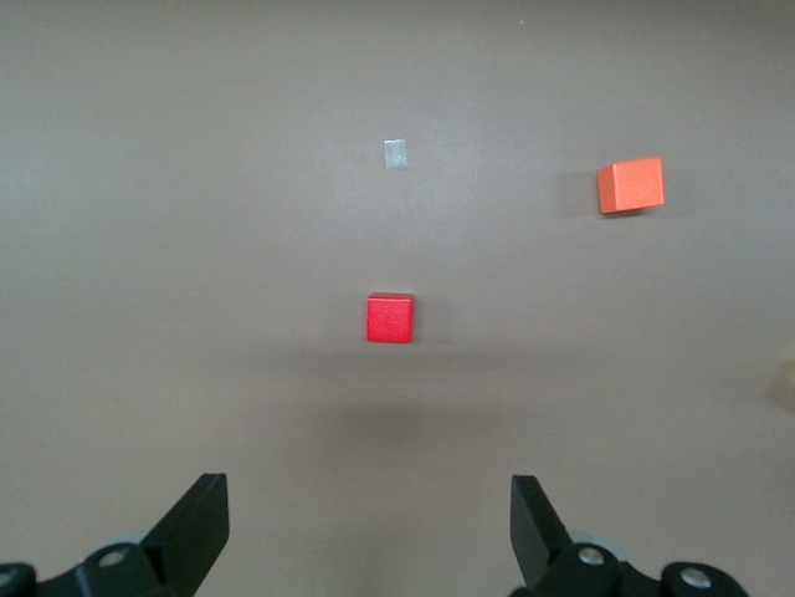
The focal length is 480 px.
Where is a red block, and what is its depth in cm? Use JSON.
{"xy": [390, 311], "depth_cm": 52.3}
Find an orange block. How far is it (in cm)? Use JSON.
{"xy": [630, 185], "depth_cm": 49.8}
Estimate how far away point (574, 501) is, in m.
0.58
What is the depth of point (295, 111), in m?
0.55
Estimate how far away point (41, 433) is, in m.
0.61
